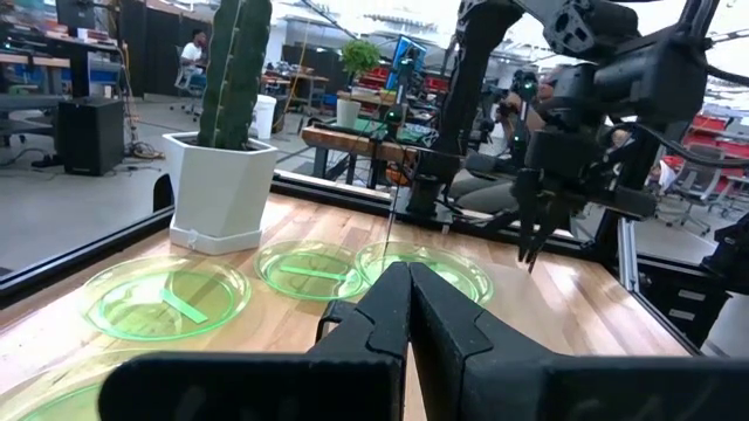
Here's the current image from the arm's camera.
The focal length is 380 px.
> Work out how far the gripper fingertips are from the white potted cactus at x=222, y=176. Use a full sentence.
The distance from the fingertips to the white potted cactus at x=222, y=176 is 0.421m.
